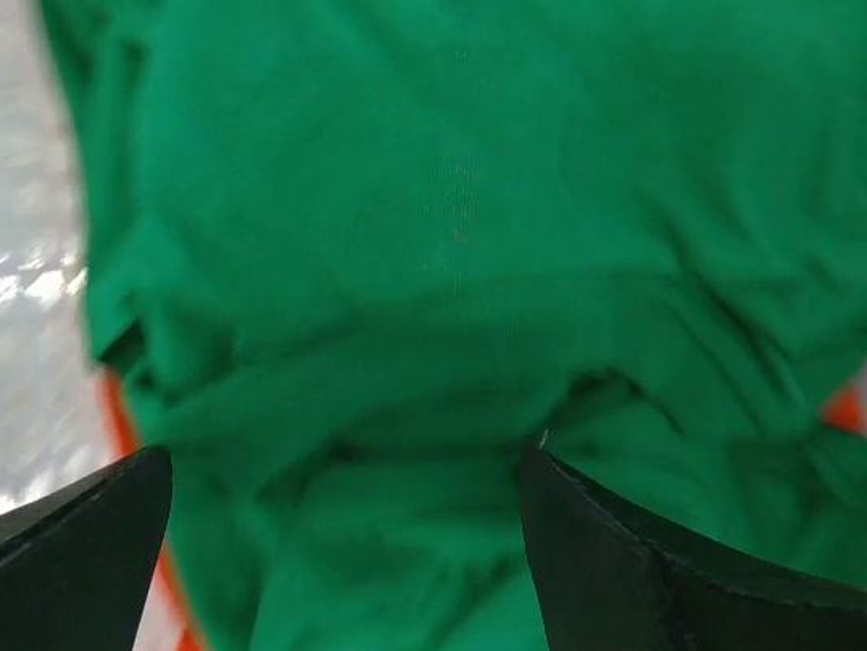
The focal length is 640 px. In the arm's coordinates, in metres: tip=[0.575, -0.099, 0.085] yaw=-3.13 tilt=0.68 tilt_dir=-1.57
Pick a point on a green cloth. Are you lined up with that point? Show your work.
Green cloth: at (406, 234)
Where the gripper would land, going straight down: (343, 444)
Gap right in the image ≈ 0.016 m
Gap up in the image ≈ 0.053 m
Image right, in the arm's axes = (cos(yaw), sin(yaw)) = (cos(-3.13), sin(-3.13)) = (-1.000, -0.012)
Image up, in the arm's axes = (-sin(yaw), cos(yaw)) = (0.012, -1.000)
Move = gap right · image right + gap up · image up = 0.016 · (-1.000, -0.012) + 0.053 · (0.012, -1.000) = (-0.015, -0.053) m
Target = tip + move = (0.575, -0.099) + (-0.015, -0.053) = (0.560, -0.152) m
Distance to move = √((-0.015)² + (-0.053)²) = 0.055 m
Lined up (within 0.02 m)? 0.055 ≥ 0.02, so no
